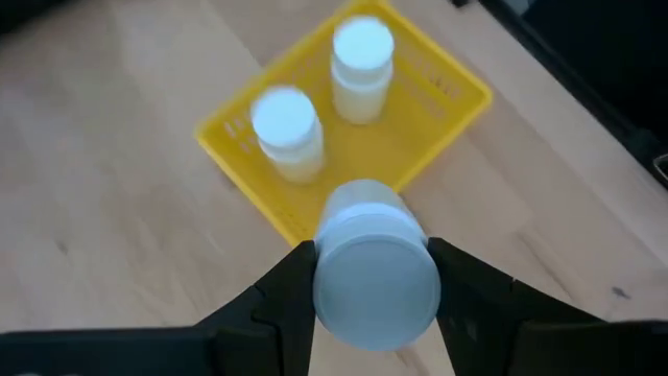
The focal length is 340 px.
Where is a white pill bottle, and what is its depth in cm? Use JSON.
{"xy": [375, 274], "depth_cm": 9.1}
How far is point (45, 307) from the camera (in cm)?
24.9
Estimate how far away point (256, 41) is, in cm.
29.8
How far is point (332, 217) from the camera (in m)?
0.108
